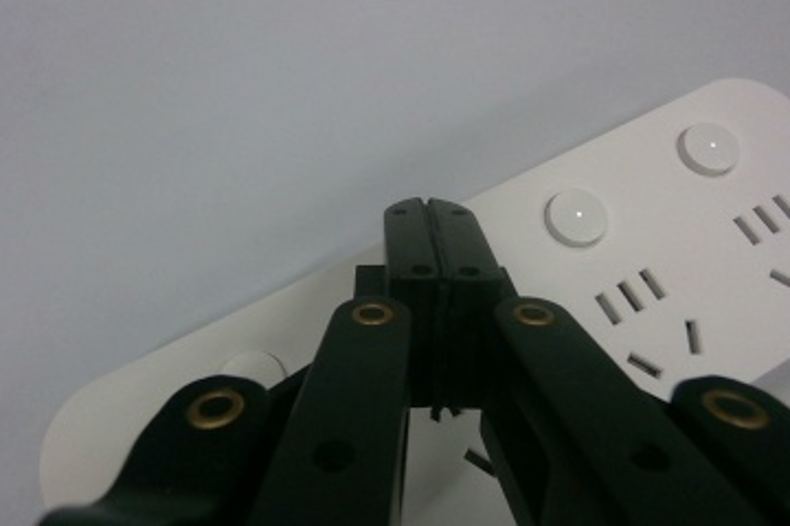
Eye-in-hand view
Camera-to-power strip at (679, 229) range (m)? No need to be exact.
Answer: I'd estimate 0.11 metres.
